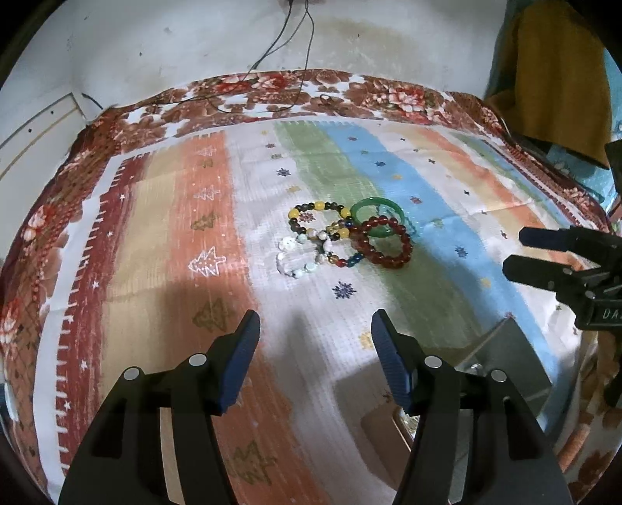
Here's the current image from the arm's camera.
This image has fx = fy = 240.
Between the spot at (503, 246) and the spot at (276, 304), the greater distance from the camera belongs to the spot at (503, 246).
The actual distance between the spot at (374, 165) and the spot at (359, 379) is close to 37.4 cm.
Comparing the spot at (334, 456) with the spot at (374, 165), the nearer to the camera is the spot at (334, 456).
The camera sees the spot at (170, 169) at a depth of 36.8 cm.
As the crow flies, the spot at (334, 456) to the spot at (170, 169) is 48.8 cm.
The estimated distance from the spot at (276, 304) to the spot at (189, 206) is 20.2 cm.
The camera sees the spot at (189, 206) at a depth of 30.4 cm.
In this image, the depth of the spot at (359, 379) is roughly 18.0 cm.
